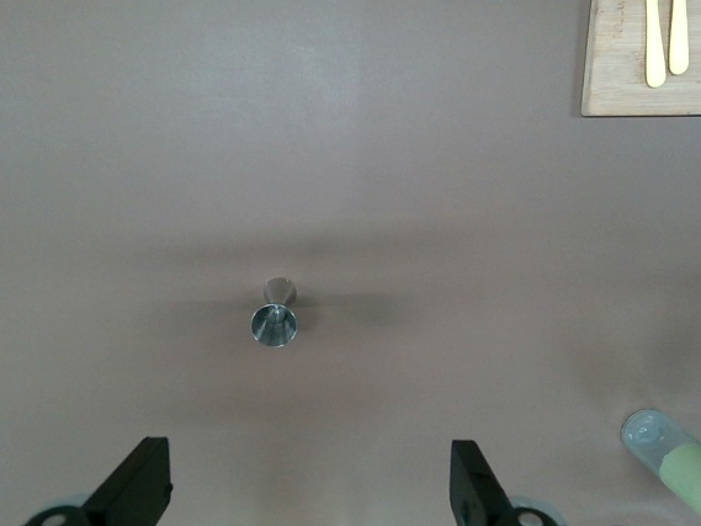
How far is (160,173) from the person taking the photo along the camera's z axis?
0.551 m

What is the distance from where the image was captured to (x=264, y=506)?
0.681 metres

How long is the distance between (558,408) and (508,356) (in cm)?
11.9

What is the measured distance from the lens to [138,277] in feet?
1.902

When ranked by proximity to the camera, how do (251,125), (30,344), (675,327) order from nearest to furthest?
(251,125), (30,344), (675,327)

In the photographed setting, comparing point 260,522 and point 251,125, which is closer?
point 251,125

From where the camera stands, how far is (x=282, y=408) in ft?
2.114

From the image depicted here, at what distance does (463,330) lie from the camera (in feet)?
2.105

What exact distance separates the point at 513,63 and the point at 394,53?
14.1cm

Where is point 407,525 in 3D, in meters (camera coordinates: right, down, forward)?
(0.085, 0.395, 0.713)

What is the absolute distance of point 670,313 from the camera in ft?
2.180

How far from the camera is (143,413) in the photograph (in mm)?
625

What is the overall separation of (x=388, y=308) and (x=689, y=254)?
0.413m

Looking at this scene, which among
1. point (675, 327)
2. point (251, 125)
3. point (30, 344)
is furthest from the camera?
point (675, 327)

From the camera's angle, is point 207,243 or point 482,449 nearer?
point 207,243

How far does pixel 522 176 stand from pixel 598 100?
119 mm

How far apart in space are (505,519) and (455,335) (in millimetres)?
548

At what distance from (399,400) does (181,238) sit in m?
0.361

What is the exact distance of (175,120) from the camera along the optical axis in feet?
1.766

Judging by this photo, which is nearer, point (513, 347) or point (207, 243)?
point (207, 243)

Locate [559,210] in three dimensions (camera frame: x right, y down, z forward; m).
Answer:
(0.267, -0.067, 0.611)

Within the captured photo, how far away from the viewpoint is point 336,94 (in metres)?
0.549

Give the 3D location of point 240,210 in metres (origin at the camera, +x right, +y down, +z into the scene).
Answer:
(-0.132, -0.063, 0.572)
